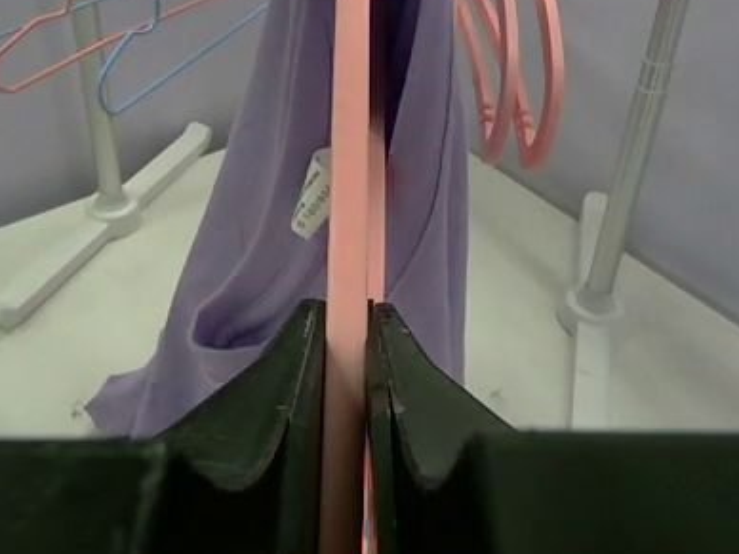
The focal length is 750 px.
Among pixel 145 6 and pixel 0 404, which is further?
pixel 145 6

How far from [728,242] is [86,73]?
0.648 metres

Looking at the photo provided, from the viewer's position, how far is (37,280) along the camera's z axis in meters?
0.709

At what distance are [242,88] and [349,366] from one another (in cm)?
87.9

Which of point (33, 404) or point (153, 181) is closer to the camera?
point (33, 404)

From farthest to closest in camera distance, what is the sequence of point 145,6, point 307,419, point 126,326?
point 145,6, point 126,326, point 307,419

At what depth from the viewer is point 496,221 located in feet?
2.793

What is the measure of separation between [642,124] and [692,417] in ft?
0.847

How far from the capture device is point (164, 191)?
85.8cm

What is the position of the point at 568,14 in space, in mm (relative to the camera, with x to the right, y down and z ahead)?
(216, -285, 799)

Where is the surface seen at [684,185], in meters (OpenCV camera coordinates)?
(0.323, -0.095, 0.774)

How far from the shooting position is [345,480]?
0.107 meters

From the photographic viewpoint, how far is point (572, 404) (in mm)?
642

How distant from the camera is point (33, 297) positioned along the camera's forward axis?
697 mm

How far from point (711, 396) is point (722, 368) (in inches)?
1.62

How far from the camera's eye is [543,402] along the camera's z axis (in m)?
0.665

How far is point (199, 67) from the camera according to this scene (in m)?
0.886

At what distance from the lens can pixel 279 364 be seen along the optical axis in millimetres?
108

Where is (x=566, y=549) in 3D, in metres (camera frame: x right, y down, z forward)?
(0.008, 0.011, 0.033)

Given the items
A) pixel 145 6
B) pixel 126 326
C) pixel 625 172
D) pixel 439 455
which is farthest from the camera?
pixel 145 6

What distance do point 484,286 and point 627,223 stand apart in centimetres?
16.8

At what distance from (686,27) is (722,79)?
0.195 feet

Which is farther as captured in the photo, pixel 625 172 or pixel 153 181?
pixel 153 181
